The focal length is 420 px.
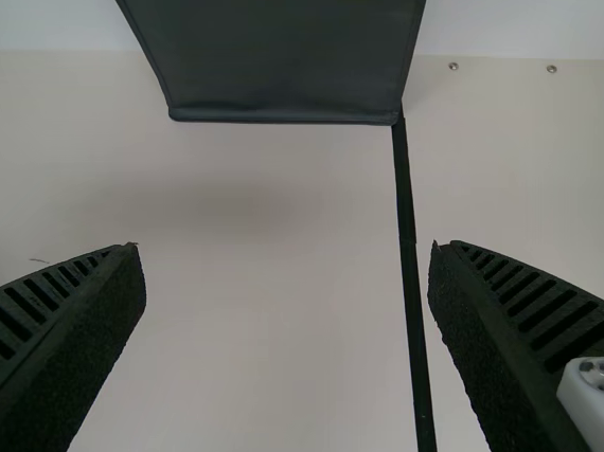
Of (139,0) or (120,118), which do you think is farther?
(120,118)

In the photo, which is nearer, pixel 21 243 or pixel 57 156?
pixel 21 243

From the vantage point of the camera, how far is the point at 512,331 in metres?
0.076

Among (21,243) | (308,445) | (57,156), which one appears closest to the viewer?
(308,445)

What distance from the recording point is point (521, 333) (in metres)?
0.076

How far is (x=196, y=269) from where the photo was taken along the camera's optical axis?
456 mm

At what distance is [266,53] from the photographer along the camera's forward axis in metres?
0.446

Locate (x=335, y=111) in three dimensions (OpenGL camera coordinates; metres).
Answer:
(0.043, 0.145, -0.527)

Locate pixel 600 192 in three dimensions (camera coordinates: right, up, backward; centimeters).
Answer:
(36.0, 4.1, -48.5)

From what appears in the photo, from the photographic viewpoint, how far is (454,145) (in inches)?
20.39

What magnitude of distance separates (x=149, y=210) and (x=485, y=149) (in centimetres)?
41.6

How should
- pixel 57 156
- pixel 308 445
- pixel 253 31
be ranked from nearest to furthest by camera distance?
pixel 308 445 < pixel 253 31 < pixel 57 156

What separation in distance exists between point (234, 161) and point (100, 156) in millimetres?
168

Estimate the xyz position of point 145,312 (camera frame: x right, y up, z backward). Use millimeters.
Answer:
(-162, -90, -436)

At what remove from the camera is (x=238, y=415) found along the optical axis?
0.393 m

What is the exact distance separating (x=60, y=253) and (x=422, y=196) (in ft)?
1.365

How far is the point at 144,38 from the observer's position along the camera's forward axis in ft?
1.423

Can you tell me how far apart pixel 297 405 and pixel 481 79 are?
48.1cm

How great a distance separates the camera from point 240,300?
0.440 meters

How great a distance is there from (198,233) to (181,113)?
166mm

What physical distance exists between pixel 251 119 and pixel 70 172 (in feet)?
0.754

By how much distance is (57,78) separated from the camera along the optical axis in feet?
1.896

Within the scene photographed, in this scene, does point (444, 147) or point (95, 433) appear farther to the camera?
point (444, 147)
